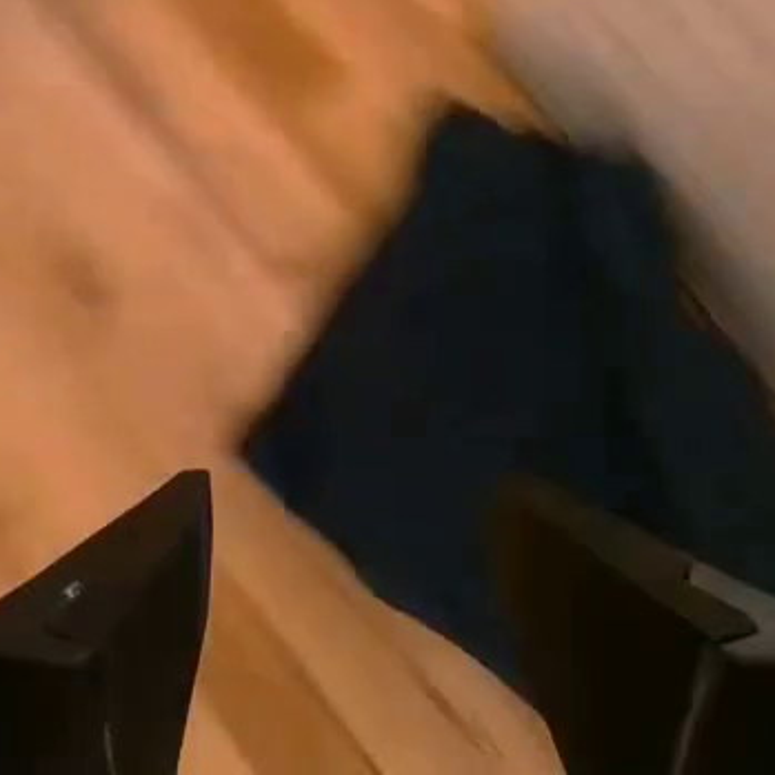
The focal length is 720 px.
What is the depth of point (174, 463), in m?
0.325
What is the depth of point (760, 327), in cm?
27.3
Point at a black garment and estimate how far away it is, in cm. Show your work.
Position in the image: (514, 354)
Endpoints: (328, 537), (716, 340)
Size in the image = √((716 − 328)² + (537 − 340)²) = 435 px
Real size ≈ 16.5 cm
Depth = focal length × real size / size in the image = 720 × 16.5 / 435 = 27.3 cm
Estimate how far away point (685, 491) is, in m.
0.259
